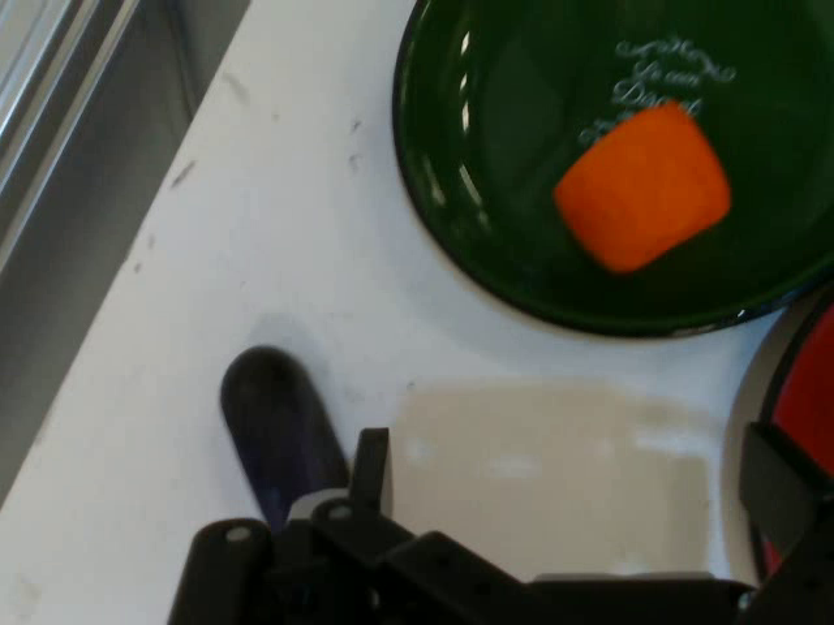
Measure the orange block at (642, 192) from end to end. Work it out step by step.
Actual span ≈ 5.0 cm
Opposite edges: (608, 134), (675, 246)
Span in the image = √((675 - 608)² + (246 - 134)²) = 131 px
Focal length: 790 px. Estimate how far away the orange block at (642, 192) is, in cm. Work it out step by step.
Depth = focal length × actual span / span in the image = 790 × 5.0 / 131 = 30.2 cm
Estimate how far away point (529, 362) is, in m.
0.359
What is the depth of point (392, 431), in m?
0.371
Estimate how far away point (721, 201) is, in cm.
30.2
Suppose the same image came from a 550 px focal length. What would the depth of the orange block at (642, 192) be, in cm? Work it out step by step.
Depth = focal length × actual span / span in the image = 550 × 5.0 / 131 = 21.0 cm
